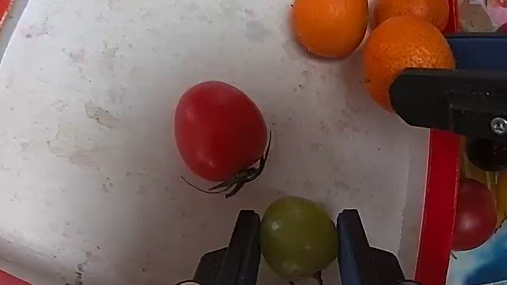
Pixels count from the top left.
Compared with 1.9 cm, is the red tomato at (220, 131) wider? Answer yes or no.
Yes
Could you check if the green grape at (299, 237) is to the left or right of the red tomato at (220, 131) in this image?
right
If the red tomato at (220, 131) were slid to the green grape at (299, 237), which way would it move in the image, down or up?
down
